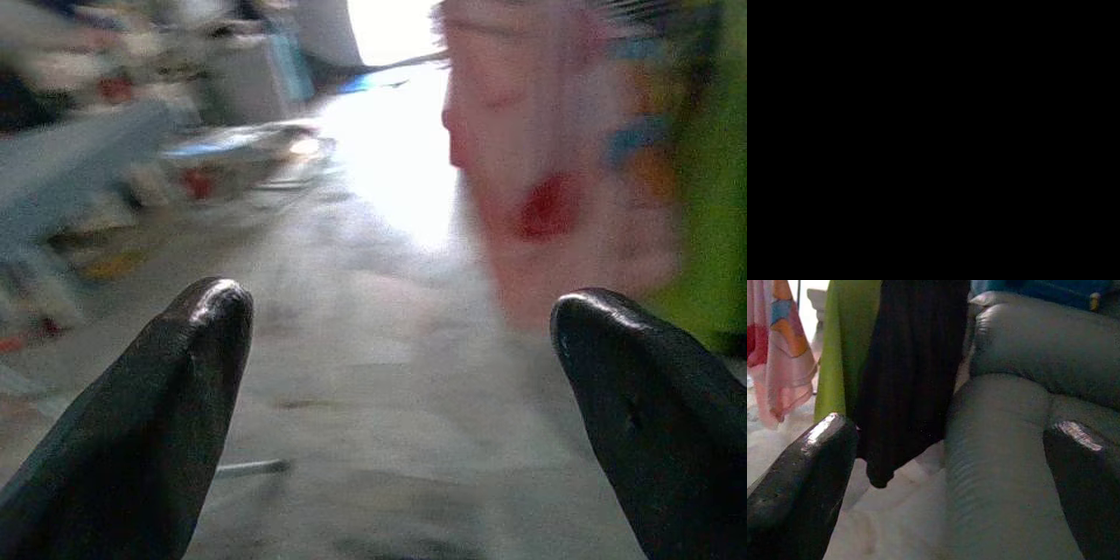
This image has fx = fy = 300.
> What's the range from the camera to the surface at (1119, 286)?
about 103.7 cm
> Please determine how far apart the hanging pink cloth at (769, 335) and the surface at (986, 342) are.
about 47.7 cm
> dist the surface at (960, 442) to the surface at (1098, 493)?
about 52.3 cm
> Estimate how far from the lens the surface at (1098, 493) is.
about 7.5 cm
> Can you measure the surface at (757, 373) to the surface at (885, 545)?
about 55.5 cm
